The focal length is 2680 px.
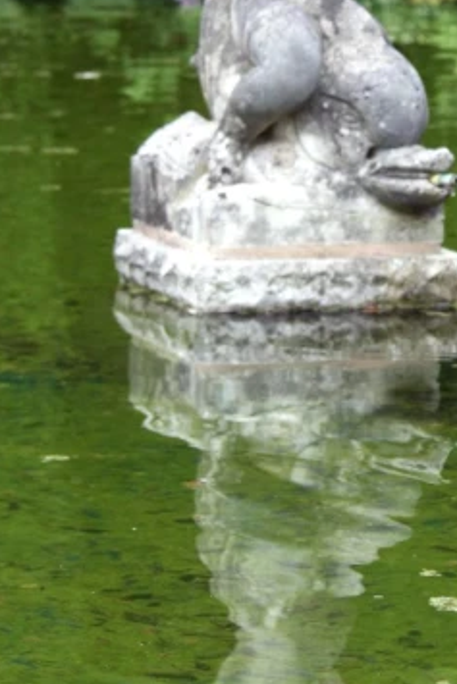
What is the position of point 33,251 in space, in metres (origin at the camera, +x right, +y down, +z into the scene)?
(-0.61, -0.28, 8.36)

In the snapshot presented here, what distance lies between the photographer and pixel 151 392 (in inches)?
258

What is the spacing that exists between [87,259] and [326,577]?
3.31 metres

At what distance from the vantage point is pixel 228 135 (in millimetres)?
7353

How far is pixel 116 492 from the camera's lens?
18.6ft

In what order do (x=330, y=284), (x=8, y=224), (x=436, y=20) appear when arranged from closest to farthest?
1. (x=330, y=284)
2. (x=8, y=224)
3. (x=436, y=20)

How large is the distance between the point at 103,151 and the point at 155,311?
271 cm

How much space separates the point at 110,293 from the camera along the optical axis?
7.73 meters

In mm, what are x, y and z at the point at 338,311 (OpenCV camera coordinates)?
(298, -84, 7271)

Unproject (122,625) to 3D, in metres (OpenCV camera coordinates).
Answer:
(-0.19, 0.51, 4.80)

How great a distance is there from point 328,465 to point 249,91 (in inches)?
65.1

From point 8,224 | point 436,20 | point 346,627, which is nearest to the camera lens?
point 346,627

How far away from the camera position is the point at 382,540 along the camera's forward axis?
5283 millimetres

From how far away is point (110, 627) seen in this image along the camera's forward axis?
15.7ft

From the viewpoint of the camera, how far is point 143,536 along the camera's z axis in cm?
533

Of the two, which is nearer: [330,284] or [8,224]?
[330,284]

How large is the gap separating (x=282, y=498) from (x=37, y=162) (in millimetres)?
4500

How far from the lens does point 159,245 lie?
759 centimetres

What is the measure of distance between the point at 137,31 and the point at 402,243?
22.0ft

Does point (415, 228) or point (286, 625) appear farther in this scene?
point (415, 228)

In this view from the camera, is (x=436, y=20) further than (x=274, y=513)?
Yes

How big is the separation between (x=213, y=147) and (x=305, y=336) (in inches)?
25.2

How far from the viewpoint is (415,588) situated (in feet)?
16.4
